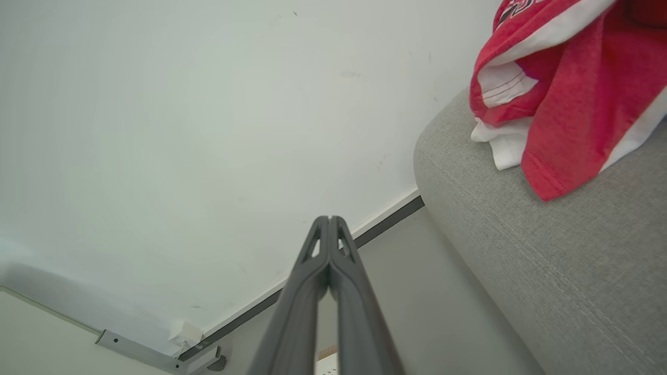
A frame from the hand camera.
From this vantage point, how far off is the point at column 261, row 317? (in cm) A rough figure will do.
94
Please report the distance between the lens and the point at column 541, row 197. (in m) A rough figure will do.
0.20
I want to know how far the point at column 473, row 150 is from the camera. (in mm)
291
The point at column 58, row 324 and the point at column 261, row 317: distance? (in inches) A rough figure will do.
23
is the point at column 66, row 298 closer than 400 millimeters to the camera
No.
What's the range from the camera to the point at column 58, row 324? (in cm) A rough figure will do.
69
